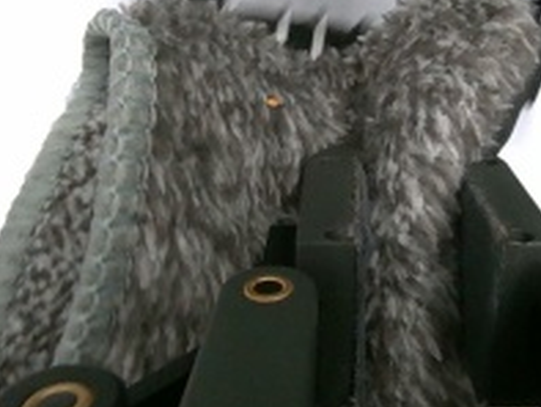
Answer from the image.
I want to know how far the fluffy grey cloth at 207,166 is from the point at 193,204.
0.8 cm
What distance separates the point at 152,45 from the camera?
11.6 cm
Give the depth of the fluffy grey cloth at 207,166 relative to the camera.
10.7 cm
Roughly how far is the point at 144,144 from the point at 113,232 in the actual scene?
1.6 cm
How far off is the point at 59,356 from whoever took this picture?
9.6 cm
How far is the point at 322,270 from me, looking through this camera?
7.7 cm
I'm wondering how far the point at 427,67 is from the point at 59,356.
7.3 cm
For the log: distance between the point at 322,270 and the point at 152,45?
6.3 cm
